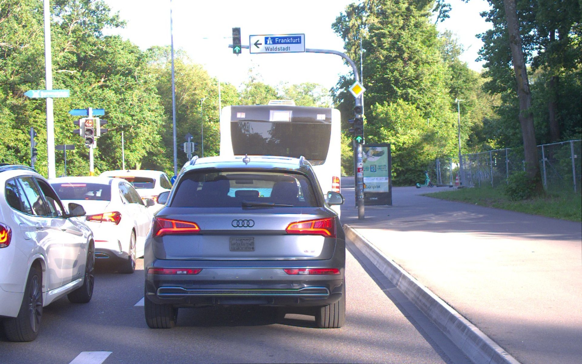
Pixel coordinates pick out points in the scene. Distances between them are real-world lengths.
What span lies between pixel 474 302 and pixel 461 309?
484 mm

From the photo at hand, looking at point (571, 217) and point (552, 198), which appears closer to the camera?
point (571, 217)

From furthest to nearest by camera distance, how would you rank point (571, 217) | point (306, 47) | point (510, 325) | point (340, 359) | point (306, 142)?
point (306, 47) > point (571, 217) > point (306, 142) > point (510, 325) > point (340, 359)

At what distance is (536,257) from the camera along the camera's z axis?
15270 millimetres

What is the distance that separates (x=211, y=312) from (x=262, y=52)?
23.3m

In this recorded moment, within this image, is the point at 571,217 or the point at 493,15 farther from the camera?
the point at 493,15

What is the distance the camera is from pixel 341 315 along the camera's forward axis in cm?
934

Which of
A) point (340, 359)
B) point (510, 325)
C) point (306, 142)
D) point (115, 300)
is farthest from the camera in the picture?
point (306, 142)

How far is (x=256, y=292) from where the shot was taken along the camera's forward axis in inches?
345

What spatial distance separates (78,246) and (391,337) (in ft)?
11.0

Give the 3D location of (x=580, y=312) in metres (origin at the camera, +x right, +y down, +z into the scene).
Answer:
(2.67, 1.22, 9.53)

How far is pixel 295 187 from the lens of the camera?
29.9 feet

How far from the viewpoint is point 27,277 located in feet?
28.2

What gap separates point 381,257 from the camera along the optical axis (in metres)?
17.3

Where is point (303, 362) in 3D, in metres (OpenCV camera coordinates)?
(0.12, 1.46, 8.28)

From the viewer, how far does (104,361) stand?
27.0 ft

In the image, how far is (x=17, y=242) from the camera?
8469mm

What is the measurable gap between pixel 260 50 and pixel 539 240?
51.1 ft

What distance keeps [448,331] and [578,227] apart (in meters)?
12.6

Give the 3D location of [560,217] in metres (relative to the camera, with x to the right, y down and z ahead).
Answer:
(6.69, 0.95, 25.58)

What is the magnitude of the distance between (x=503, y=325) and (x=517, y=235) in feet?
35.9

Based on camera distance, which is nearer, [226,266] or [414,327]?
[226,266]

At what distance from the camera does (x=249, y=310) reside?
8.96 meters
